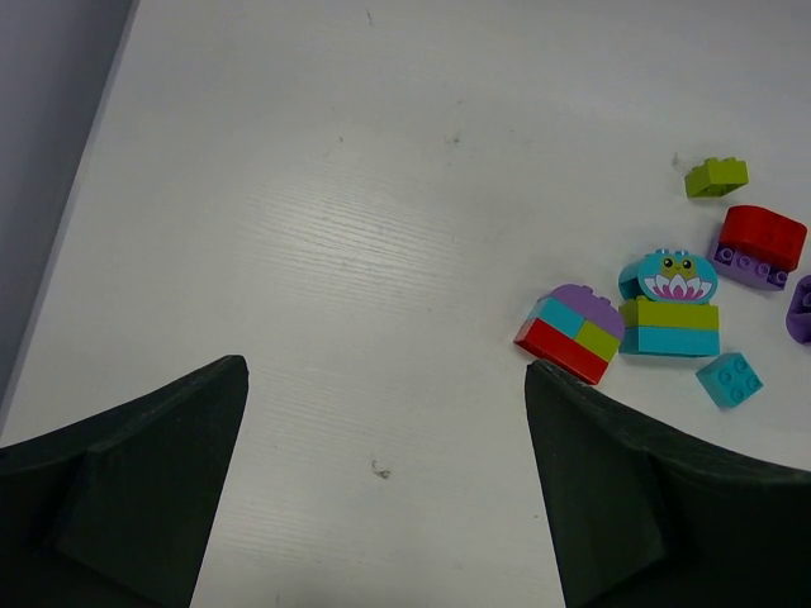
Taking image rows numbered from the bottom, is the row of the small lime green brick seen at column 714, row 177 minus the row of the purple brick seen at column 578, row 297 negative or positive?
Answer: positive
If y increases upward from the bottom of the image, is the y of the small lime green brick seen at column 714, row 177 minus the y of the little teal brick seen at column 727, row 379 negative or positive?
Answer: positive
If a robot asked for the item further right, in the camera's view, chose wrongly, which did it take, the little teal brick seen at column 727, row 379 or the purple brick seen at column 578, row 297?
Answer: the purple brick
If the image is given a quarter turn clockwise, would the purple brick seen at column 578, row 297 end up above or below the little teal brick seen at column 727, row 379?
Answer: above
